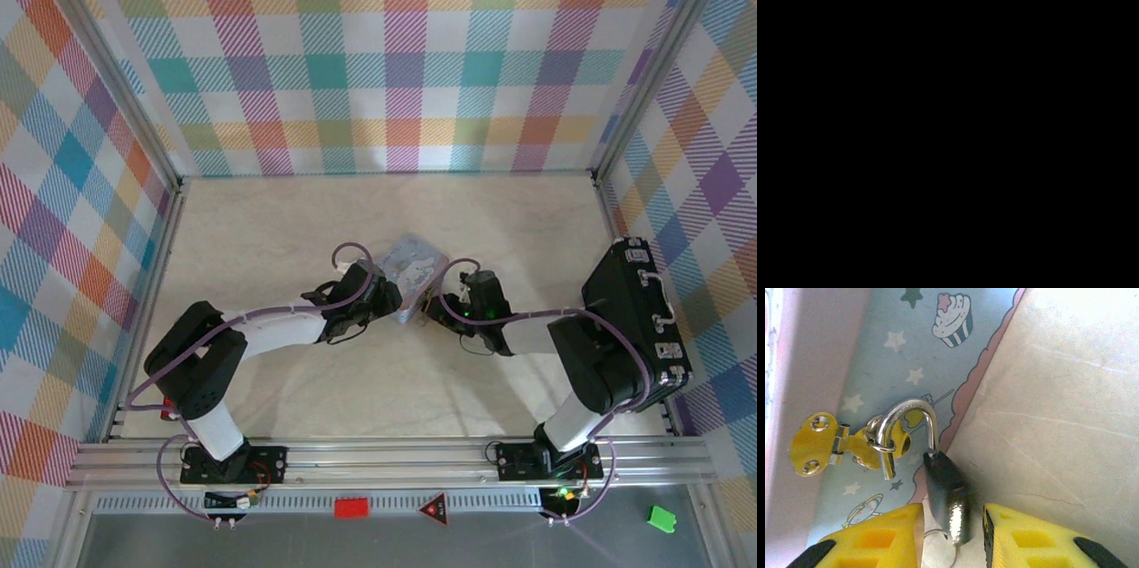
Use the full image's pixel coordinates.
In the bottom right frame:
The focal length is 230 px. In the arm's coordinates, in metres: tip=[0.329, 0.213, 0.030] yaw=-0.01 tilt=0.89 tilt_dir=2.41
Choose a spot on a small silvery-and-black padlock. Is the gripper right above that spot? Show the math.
Small silvery-and-black padlock: pixel (943, 480)
Where the gripper would land: (952, 514)
Gap right in the picture: about 0.001 m
Gap up in the picture: about 0.015 m
Picture right, in the arm's axes = (cos(yaw), sin(yaw)) = (cos(-0.01), sin(-0.01)) = (1.000, -0.010)
Picture up, in the arm's axes = (-sin(yaw), cos(yaw)) = (0.010, 1.000)
Move = gap right * picture right + gap up * picture up = 0.001 * (1.000, -0.010) + 0.015 * (0.010, 1.000) = (0.001, 0.015) m
Goal = tip + move = (0.329, 0.213) + (0.001, 0.015) = (0.330, 0.228) m
Length of the move = sqrt(0.001^2 + 0.015^2) = 0.015 m
Lined up (within 0.02 m)? 0.015 < 0.02, so yes
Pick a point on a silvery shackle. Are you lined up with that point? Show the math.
Silvery shackle: pixel (911, 408)
Where the gripper would land: (952, 514)
Gap right in the picture: about 0.000 m
Gap up in the picture: about 0.042 m
Picture right, in the arm's axes = (cos(yaw), sin(yaw)) = (cos(-0.01), sin(-0.01)) = (1.000, -0.010)
Picture up, in the arm's axes = (-sin(yaw), cos(yaw)) = (0.010, 1.000)
Move = gap right * picture right + gap up * picture up = 0.000 * (1.000, -0.010) + 0.042 * (0.010, 1.000) = (0.000, 0.042) m
Goal = tip + move = (0.329, 0.213) + (0.000, 0.042) = (0.329, 0.255) m
Length of the move = sqrt(0.000^2 + 0.042^2) = 0.042 m
Lined up (within 0.02 m)? 0.042 >= 0.02, so no
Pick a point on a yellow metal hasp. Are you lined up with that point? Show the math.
Yellow metal hasp: pixel (818, 442)
Where the gripper would land: (952, 514)
Gap right in the picture: about -0.013 m
Gap up in the picture: about 0.030 m
Picture right, in the arm's axes = (cos(yaw), sin(yaw)) = (cos(-0.01), sin(-0.01)) = (1.000, -0.010)
Picture up, in the arm's axes = (-sin(yaw), cos(yaw)) = (0.010, 1.000)
Move = gap right * picture right + gap up * picture up = -0.013 * (1.000, -0.010) + 0.030 * (0.010, 1.000) = (-0.013, 0.030) m
Goal = tip + move = (0.329, 0.213) + (-0.013, 0.030) = (0.316, 0.243) m
Length of the move = sqrt((-0.013)^2 + 0.030^2) = 0.033 m
Lined up (within 0.02 m)? 0.033 >= 0.02, so no
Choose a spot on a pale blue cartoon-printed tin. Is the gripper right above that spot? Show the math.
Pale blue cartoon-printed tin: pixel (911, 352)
Where the gripper would land: (952, 514)
Gap right in the picture: about 0.006 m (as if seen from straight overhead; perspective puts the point's pixel left of the landing spot)
Gap up in the picture: about 0.059 m
Picture right, in the arm's axes = (cos(yaw), sin(yaw)) = (cos(-0.01), sin(-0.01)) = (1.000, -0.010)
Picture up, in the arm's axes = (-sin(yaw), cos(yaw)) = (0.010, 1.000)
Move = gap right * picture right + gap up * picture up = 0.006 * (1.000, -0.010) + 0.059 * (0.010, 1.000) = (0.007, 0.059) m
Goal = tip + move = (0.329, 0.213) + (0.007, 0.059) = (0.336, 0.272) m
Length of the move = sqrt(0.007^2 + 0.059^2) = 0.059 m
Lined up (within 0.02 m)? 0.059 >= 0.02, so no
